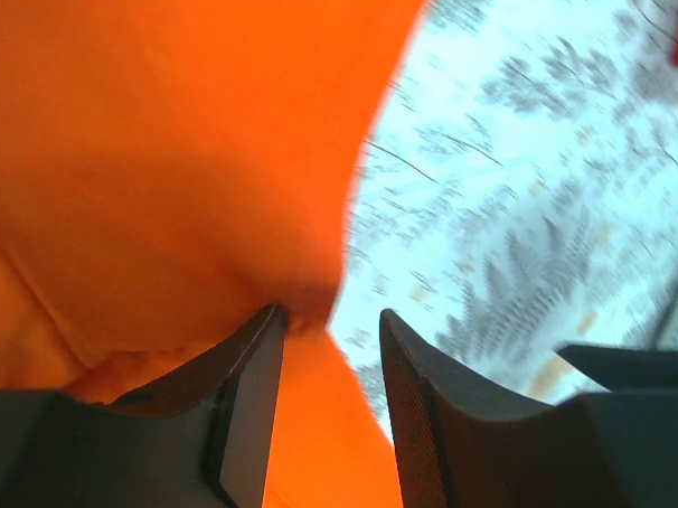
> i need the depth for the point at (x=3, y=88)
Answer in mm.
101 millimeters
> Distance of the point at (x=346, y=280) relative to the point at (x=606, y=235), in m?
0.223 meters
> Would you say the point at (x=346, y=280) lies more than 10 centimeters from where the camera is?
Yes
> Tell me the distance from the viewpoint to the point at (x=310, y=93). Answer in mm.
143 millimeters
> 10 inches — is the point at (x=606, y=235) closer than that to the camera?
No
